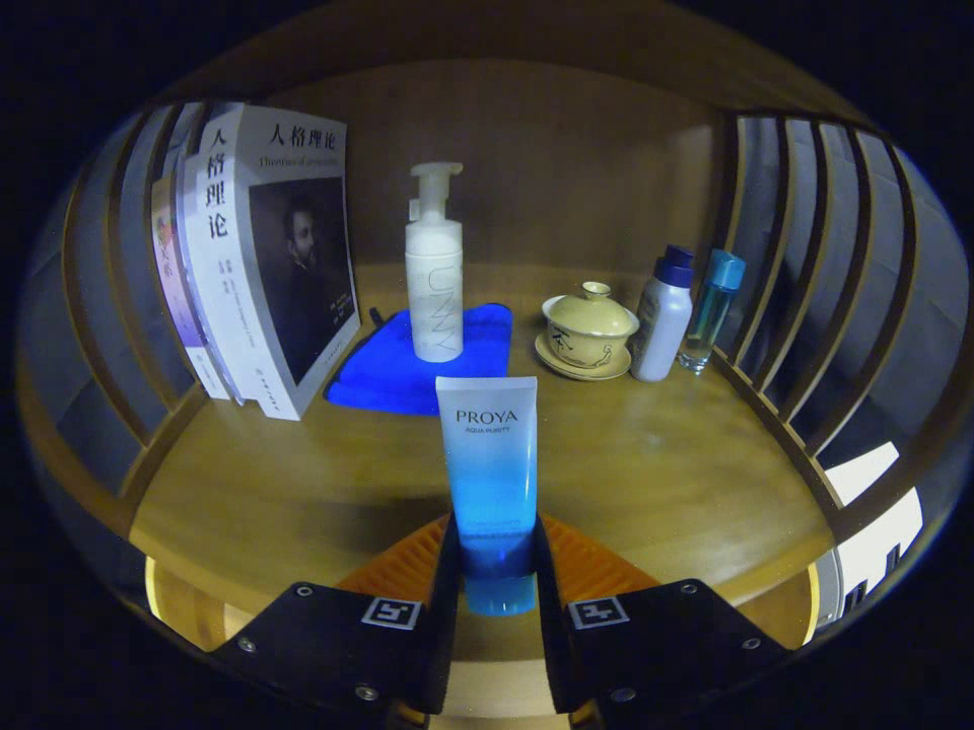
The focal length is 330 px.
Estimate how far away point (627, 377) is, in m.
0.29
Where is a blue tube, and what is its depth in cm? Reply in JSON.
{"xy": [488, 456], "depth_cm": 11.0}
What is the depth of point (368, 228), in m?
0.29
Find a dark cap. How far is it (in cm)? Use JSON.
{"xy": [676, 273], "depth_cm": 22.4}
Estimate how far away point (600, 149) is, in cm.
24.0
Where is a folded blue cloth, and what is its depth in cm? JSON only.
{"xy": [405, 375], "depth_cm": 24.3}
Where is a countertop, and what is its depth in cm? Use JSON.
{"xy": [324, 487], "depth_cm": 17.9}
